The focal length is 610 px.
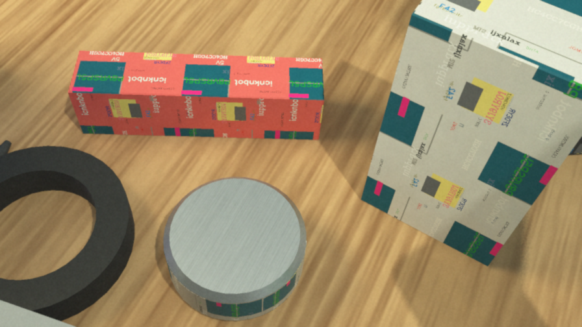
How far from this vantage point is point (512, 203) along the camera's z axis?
0.339 metres

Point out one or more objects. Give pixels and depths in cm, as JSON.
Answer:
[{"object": "box", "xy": [197, 95], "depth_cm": 40.7}, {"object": "can", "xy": [235, 248], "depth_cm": 35.5}]

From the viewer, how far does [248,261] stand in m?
0.350

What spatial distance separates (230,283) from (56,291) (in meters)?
0.099

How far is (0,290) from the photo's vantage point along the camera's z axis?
0.344m

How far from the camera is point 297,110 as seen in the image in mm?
419

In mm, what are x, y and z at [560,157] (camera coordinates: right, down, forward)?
(131, -3, 298)

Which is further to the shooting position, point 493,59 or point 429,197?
point 429,197

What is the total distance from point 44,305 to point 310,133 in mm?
208

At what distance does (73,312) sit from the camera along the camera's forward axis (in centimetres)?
35.9

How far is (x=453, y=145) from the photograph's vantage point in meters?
0.332

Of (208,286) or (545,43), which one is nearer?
(545,43)

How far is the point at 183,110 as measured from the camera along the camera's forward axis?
1.374ft

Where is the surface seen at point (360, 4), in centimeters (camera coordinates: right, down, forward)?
(6.1, -13.9, 53.6)

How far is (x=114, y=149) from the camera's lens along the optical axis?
0.434m

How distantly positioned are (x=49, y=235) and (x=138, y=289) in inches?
2.78

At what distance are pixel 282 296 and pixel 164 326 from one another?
7.2 cm
